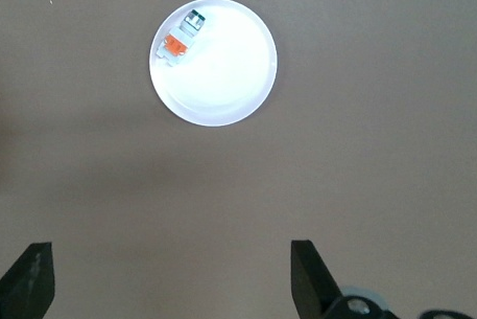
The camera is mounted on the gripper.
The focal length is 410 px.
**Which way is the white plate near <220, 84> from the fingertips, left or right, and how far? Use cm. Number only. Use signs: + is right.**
+4.8

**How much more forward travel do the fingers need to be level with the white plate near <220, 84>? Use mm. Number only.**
444

